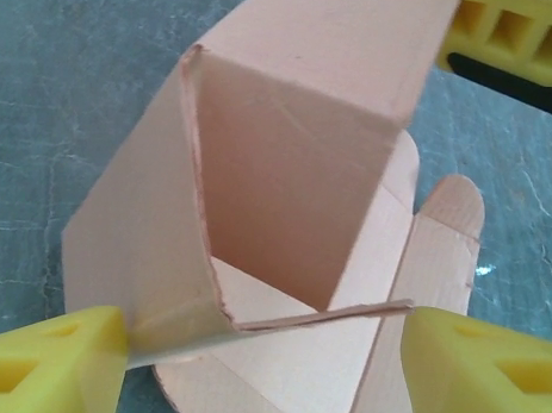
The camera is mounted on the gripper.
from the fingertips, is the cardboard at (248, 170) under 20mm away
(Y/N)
N.
